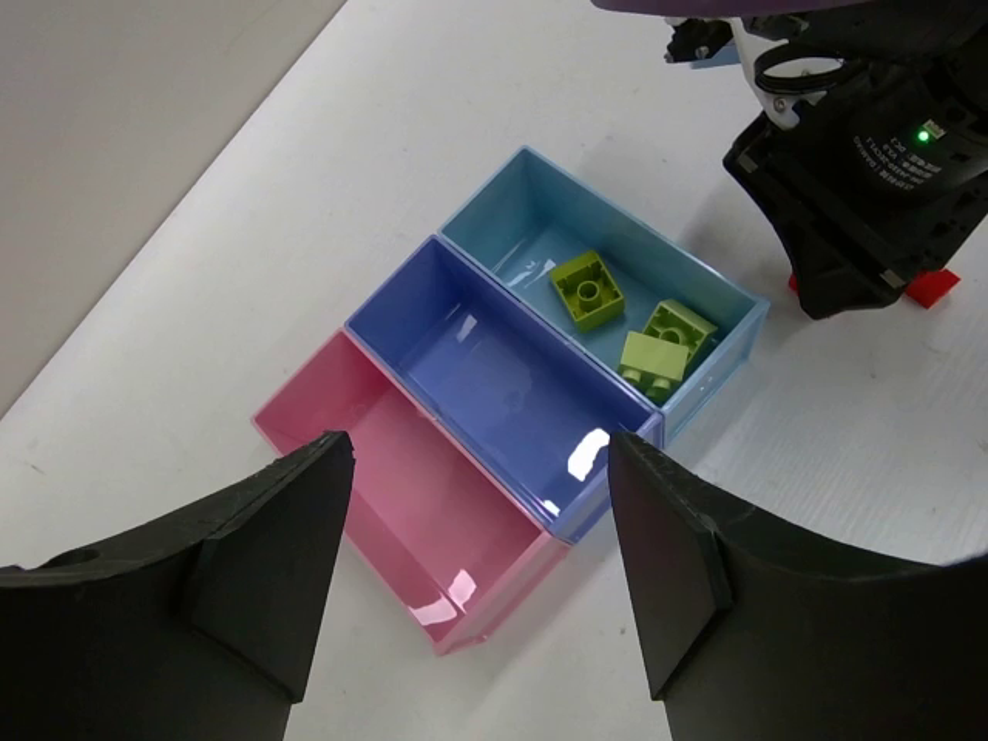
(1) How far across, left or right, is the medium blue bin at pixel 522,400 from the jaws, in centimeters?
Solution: 2.1 cm right
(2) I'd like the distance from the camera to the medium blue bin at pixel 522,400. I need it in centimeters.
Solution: 37.1 cm
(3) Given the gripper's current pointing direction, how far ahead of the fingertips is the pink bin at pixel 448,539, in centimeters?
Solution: 6.8 cm
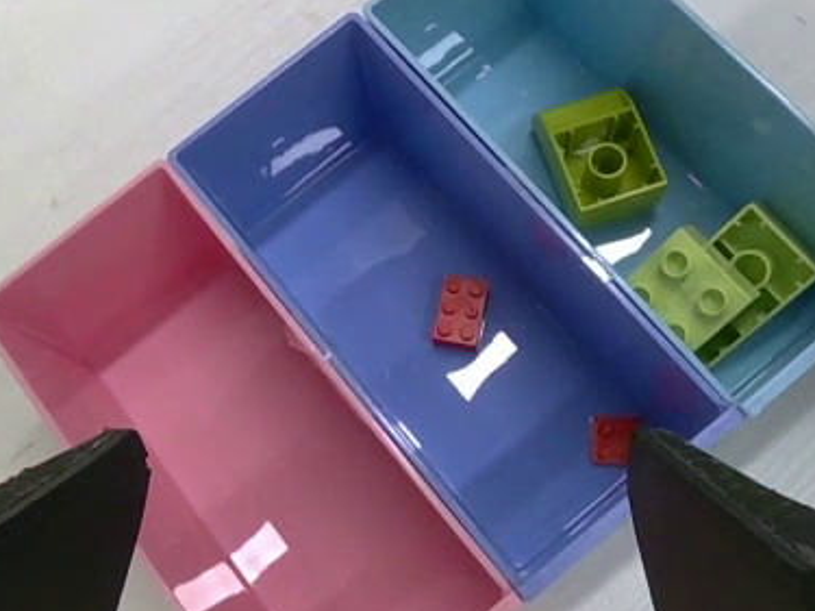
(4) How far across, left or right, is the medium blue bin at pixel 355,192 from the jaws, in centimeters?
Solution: 1.5 cm left
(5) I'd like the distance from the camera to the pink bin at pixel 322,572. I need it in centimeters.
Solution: 28.8 cm
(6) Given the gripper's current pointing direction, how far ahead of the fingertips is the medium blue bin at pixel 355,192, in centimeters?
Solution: 16.7 cm
